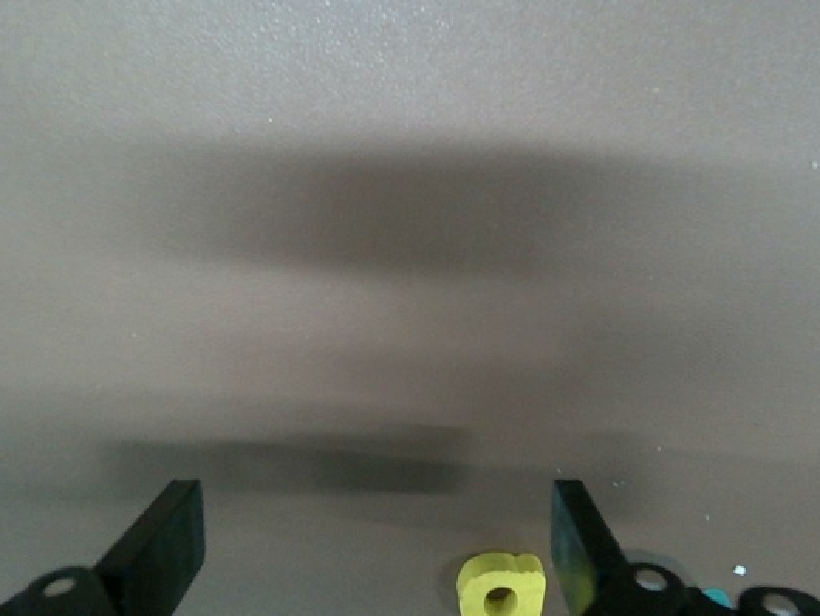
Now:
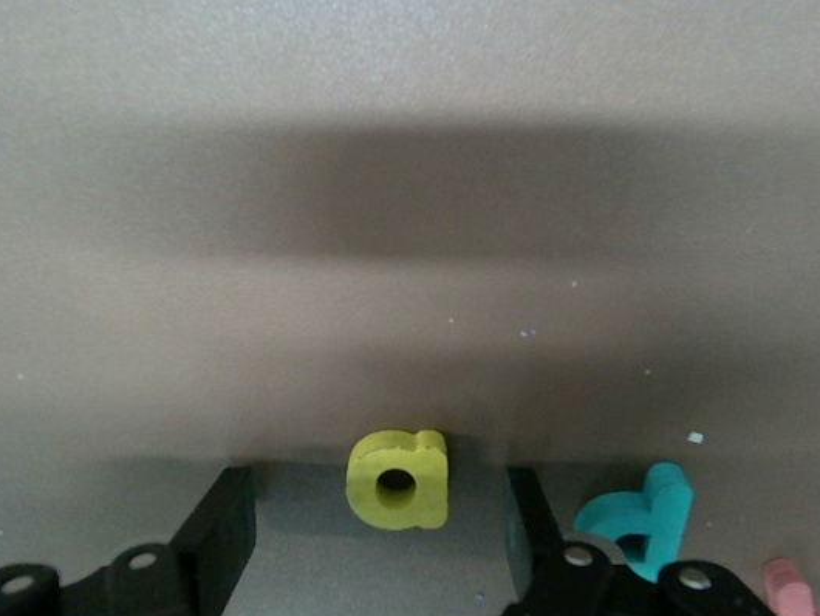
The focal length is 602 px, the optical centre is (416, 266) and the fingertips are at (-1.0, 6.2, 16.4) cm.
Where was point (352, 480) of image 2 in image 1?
[467, 595]
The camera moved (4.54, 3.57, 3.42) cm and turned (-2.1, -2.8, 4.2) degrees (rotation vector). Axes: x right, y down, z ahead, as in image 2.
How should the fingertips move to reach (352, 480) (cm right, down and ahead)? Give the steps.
In image 1: (467, 595)
Lens distortion: small
Corrected for the turn = (467, 595) rotated by (2.1, 2.8, -4.2) degrees = (518, 563)
Parallax in x = 518 − 352 = 166 px
Pixels from centre = 518 − 416 = 102 px
Depth = (focal length × move right − pixels from centre × move ahead) ÷ parallax = (602 × 4.54 − 102 × 3.42) ÷ 166 = (2733.08 − 348.84) ÷ 166 = 2384.24 ÷ 166 = 14.4 cm
Right of the camera = (x − centre x) × depth ÷ focal length = (352 − 416) × 14.4 ÷ 602 = -1.5 cm
Down from the camera = (y − centre y) × depth ÷ focal length = (480 − 266) × 14.4 ÷ 602 = 5.1 cm
From the fingertips = (right, down, depth) − fingertips = (-1.5, 5.1, 14.4) − (-1.0, 6.2, 16.4) = (-0.5, -1.1, -2.0) cm
Between the fingers? maybe
